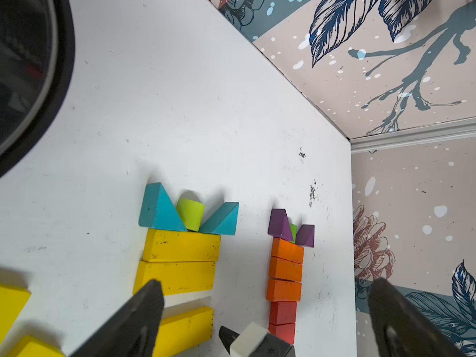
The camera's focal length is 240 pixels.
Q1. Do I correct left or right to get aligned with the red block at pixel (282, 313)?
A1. Right.

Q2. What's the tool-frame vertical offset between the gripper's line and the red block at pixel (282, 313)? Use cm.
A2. 30.8 cm down.

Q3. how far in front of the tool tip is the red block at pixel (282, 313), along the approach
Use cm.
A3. 17.5 cm.

